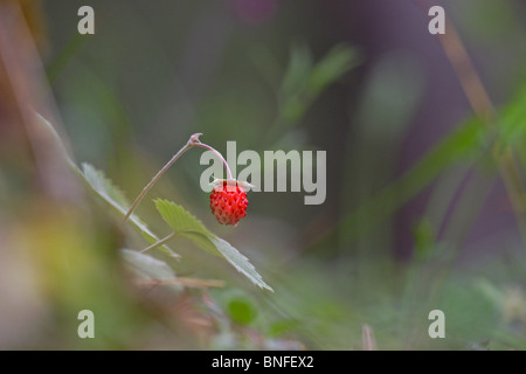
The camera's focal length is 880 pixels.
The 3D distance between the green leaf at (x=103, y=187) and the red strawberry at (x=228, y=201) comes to four centimetres.
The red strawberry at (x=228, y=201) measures one centimetre across.
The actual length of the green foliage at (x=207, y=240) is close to four centimetres.
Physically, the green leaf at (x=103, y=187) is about six centimetres in length.
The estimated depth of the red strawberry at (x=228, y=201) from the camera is twenty-six centimetres.
